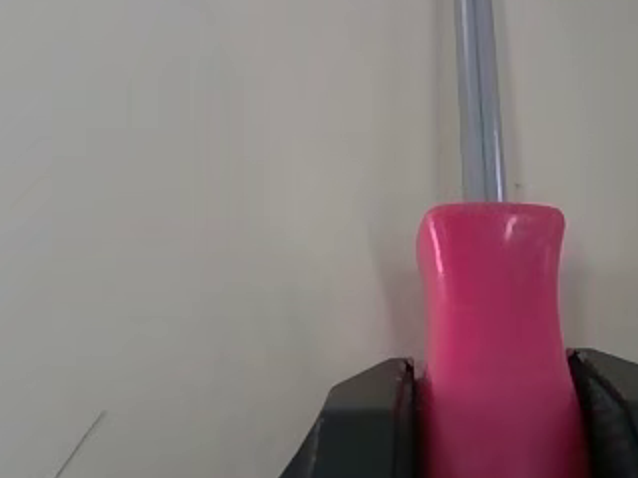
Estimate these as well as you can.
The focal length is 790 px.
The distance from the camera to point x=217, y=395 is 10.3 centimeters.
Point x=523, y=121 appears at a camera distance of 11.8 centimeters.
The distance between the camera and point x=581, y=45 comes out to 12.2 centimeters.
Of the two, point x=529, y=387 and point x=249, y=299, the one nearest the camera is point x=529, y=387.
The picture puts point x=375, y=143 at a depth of 11.6 centimeters.
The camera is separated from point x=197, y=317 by 10.8 centimeters.
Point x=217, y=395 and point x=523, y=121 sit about 6.0 centimeters from each other.
